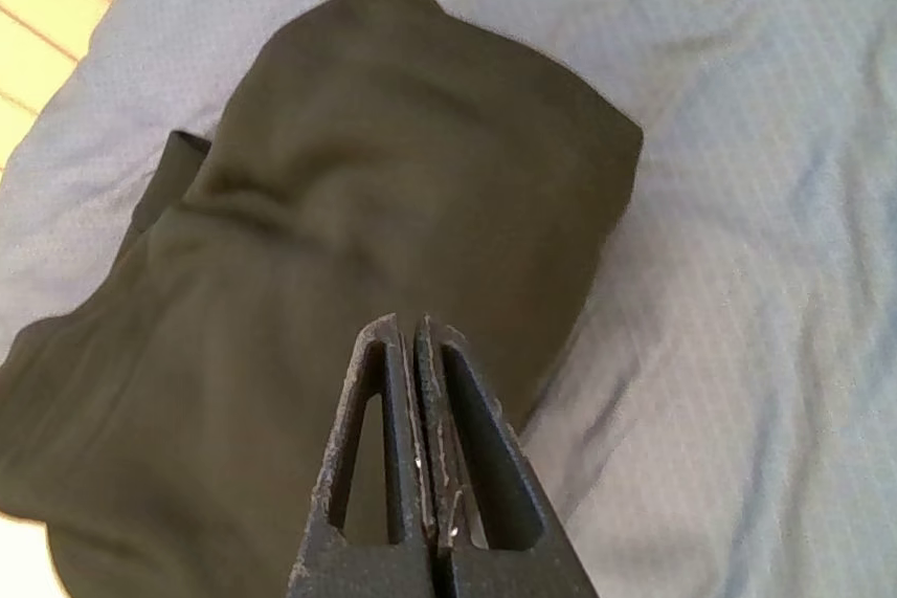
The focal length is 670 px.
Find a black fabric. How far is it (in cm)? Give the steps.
Pixel: (409, 191)
Endpoints: (70, 594), (551, 61)
Size in pixels = √((551 - 70)² + (594 - 61)²) = 718 px
Actual size ≈ 31.1 cm
Distance = focal length × actual size / size in pixels = 670 × 31.1 / 718 = 29.0 cm
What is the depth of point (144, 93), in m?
0.466
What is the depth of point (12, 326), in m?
0.498
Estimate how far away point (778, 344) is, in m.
0.286
